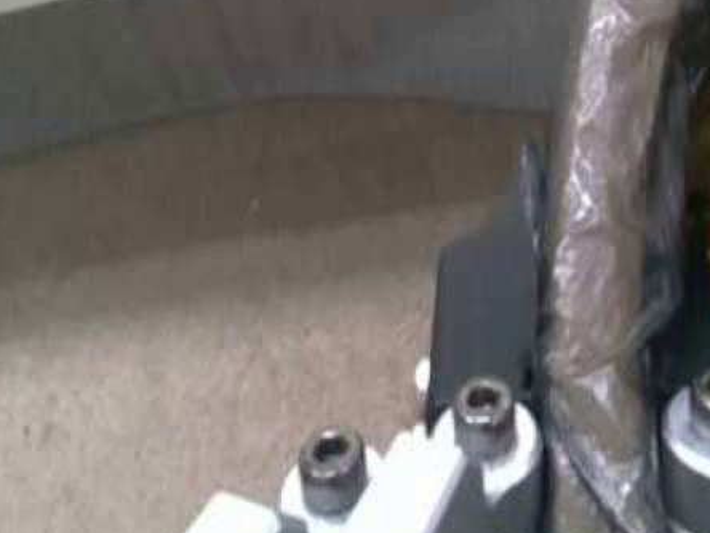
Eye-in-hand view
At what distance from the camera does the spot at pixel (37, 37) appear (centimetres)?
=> 72.7 centimetres
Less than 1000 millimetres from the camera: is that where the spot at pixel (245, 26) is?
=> Yes
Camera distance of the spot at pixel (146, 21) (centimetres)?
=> 70.1 centimetres
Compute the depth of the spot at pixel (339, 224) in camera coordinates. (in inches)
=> 26.3 inches
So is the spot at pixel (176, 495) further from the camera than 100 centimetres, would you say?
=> No
